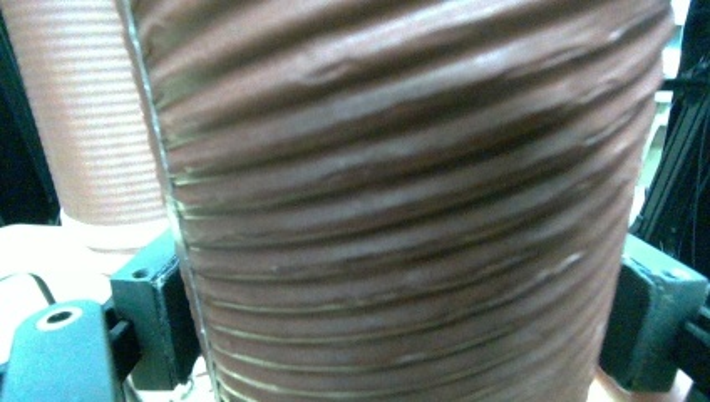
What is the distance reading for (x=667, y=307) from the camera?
67 millimetres

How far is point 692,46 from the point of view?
0.993 m

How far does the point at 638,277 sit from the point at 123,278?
0.096 meters

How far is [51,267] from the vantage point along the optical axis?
45.7 centimetres

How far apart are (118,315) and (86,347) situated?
0.012 meters

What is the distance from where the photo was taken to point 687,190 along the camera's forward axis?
3.527 ft

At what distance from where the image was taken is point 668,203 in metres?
1.111

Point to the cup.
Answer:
(402, 201)

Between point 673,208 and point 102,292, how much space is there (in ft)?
4.773

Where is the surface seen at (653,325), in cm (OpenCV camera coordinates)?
(5.7, 2.3, 6.8)

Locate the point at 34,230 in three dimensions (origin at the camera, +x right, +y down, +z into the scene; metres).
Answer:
(-0.473, 0.042, 0.535)

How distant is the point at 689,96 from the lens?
1.011 meters

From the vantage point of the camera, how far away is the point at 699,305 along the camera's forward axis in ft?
0.222

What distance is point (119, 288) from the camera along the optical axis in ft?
0.217

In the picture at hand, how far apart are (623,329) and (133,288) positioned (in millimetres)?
95
